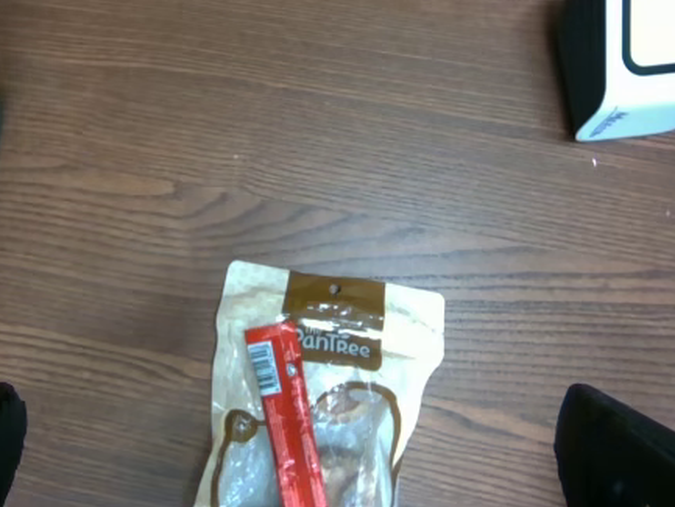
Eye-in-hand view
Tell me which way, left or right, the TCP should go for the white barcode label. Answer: left
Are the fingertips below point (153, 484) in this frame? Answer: no
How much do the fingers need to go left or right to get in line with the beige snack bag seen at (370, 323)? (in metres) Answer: 0.059 m right
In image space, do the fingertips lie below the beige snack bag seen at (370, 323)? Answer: yes
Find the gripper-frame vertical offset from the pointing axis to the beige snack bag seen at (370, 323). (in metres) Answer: 0.135 m down
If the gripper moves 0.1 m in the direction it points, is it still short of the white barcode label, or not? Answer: yes
